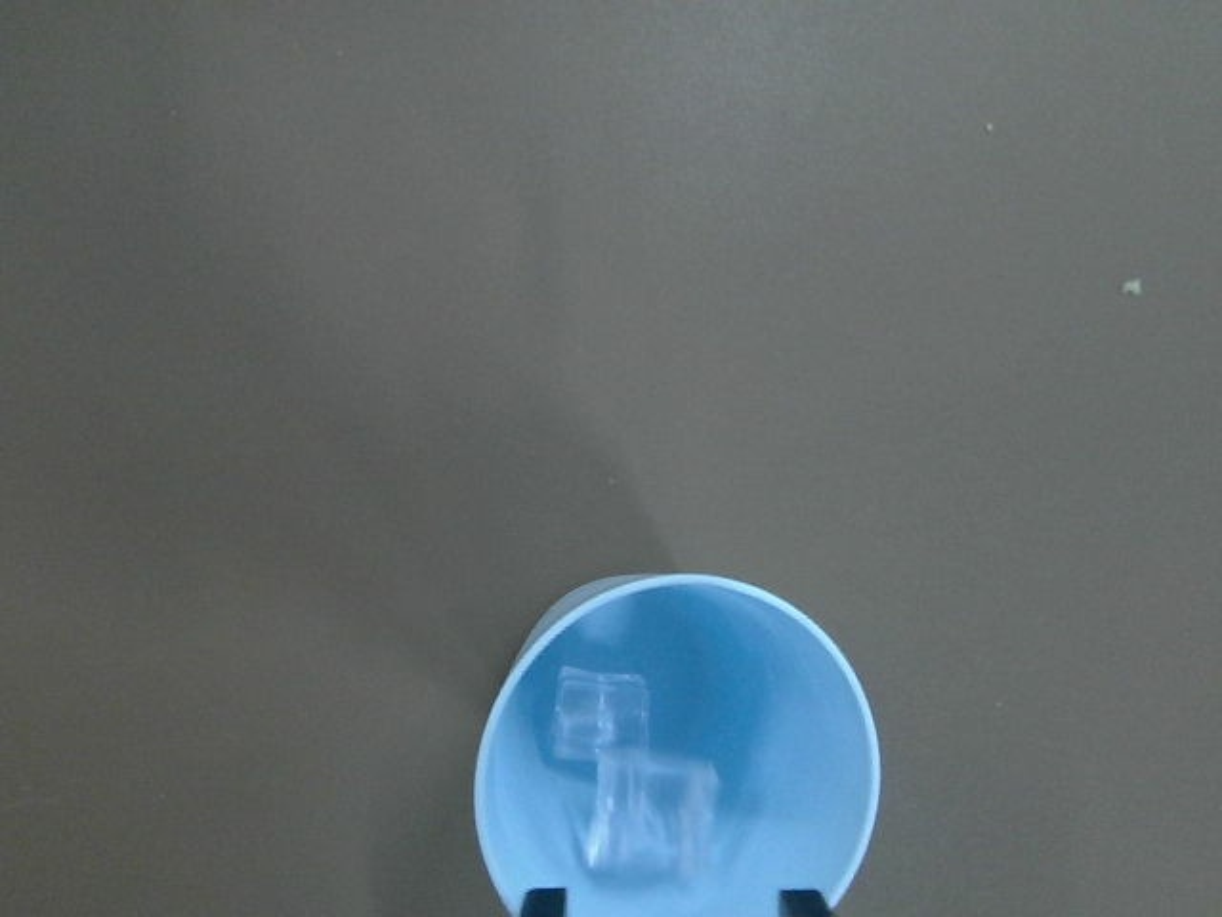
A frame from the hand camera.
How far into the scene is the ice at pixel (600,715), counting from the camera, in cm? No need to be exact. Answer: 24 cm
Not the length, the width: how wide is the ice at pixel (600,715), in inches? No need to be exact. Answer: 1 in
